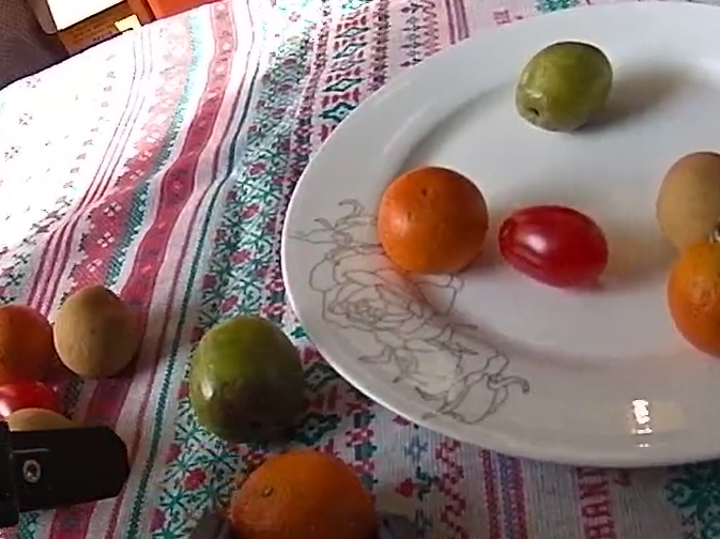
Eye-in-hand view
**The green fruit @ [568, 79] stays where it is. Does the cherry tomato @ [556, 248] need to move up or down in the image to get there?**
up

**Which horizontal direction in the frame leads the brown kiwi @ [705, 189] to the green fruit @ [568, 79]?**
left

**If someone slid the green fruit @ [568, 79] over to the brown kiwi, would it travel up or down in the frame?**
down

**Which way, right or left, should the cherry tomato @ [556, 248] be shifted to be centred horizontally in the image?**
left

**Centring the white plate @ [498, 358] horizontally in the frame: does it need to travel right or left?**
left

